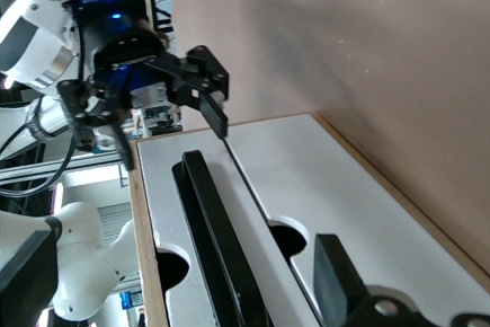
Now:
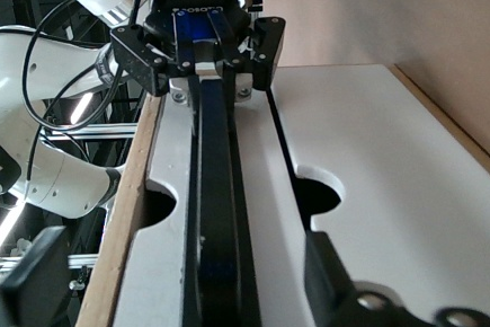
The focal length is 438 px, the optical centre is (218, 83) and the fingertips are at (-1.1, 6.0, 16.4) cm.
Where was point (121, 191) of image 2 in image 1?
[140, 261]
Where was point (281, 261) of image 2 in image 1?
[280, 297]
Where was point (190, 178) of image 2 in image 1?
[194, 239]
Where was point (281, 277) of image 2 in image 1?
[284, 311]
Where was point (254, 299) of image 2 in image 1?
out of view
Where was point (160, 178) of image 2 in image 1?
[168, 242]
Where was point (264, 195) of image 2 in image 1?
[253, 245]
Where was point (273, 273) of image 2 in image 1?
[278, 307]
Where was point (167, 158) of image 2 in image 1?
[167, 223]
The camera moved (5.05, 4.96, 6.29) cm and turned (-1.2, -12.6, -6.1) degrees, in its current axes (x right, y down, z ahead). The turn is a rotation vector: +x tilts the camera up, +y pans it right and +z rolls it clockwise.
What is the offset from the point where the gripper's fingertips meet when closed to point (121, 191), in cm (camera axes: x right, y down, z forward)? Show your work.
In image 1: (140, 261)
Lens distortion: small
With the camera's turn undone = (140, 261) rotated by (1.2, 12.6, 6.1) degrees = (220, 243)
Parallax in x = 220 - 121 = 99 px
Pixels from centre = 220 - 218 = 2 px
Depth = (focal length * move right - pixels from centre * move ahead) / parallax = (438 * 5.05 - 2 * 6.29) / 99 = (2211.9 - 12.58) / 99 = 2199.32 / 99 = 22.2 cm
Right of the camera = (x - centre x) * depth / focal length = (121 - 218) * 22.2 / 438 = -4.9 cm
Down from the camera = (y - centre y) * depth / focal length = (191 - 83) * 22.2 / 438 = 5.5 cm
Offset = (right, down, depth) - fingertips = (-4.9, 5.5, 22.2) - (-1.1, 6.0, 16.4) = (-3.8, -0.5, 5.8) cm
Is that point where the fingertips would close? no
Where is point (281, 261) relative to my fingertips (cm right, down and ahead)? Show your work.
In image 1: (280, 297)
Lens distortion: small
With the camera's turn undone = (280, 297) rotated by (1.2, 12.6, 6.1) degrees = (357, 307)
Parallax in x = 357 - 281 = 76 px
Pixels from centre = 357 - 218 = 139 px
Depth = (focal length * move right - pixels from centre * move ahead) / parallax = (438 * 5.05 - 139 * 6.29) / 76 = (2211.9 - 874.31) / 76 = 1337.59 / 76 = 17.6 cm
Right of the camera = (x - centre x) * depth / focal length = (281 - 218) * 17.6 / 438 = 2.5 cm
Down from the camera = (y - centre y) * depth / focal length = (261 - 83) * 17.6 / 438 = 7.2 cm
Offset = (right, down, depth) - fingertips = (2.5, 7.2, 17.6) - (-1.1, 6.0, 16.4) = (3.6, 1.2, 1.2) cm
Is that point where the fingertips would close? maybe
